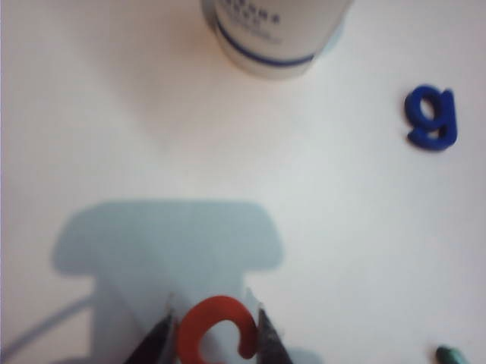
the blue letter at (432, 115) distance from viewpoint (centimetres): 16.7
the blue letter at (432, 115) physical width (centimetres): 2.2
